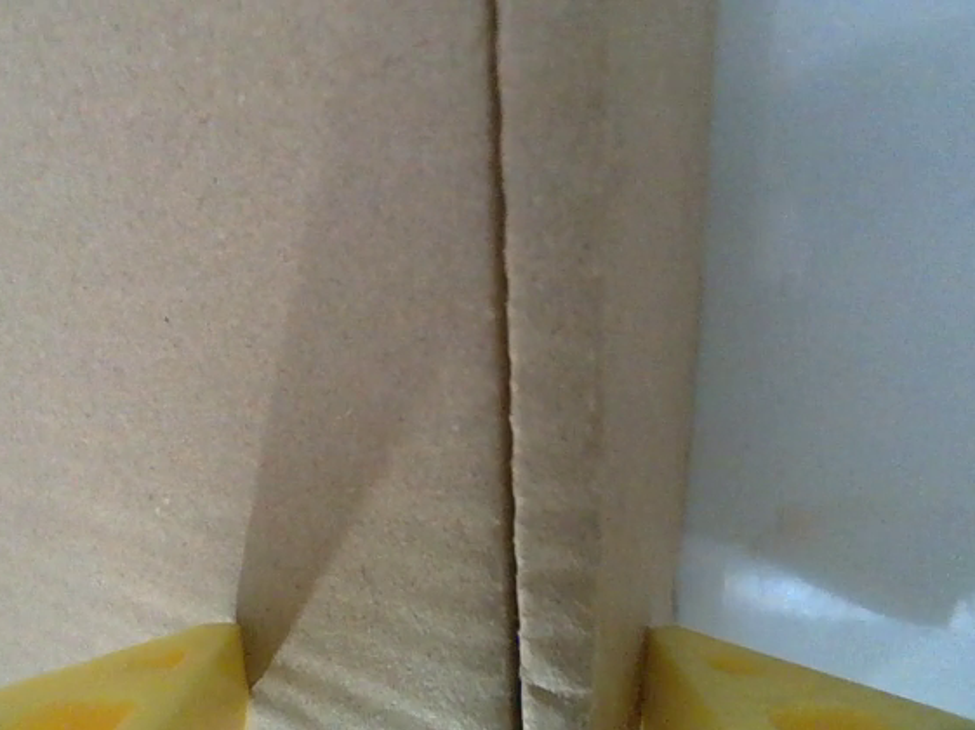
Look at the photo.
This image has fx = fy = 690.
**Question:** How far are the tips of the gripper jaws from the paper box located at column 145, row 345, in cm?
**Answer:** 5.9

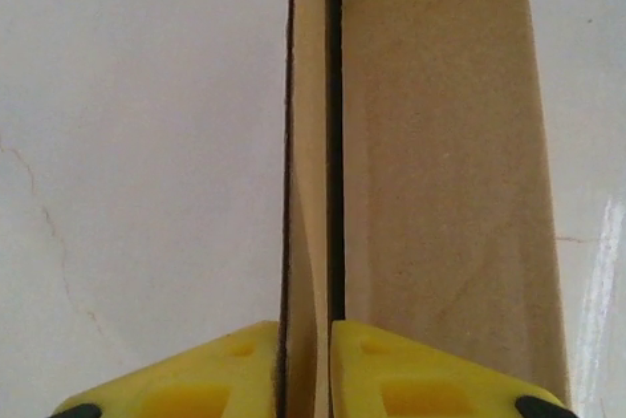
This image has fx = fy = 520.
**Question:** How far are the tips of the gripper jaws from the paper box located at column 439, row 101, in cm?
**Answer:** 7.0

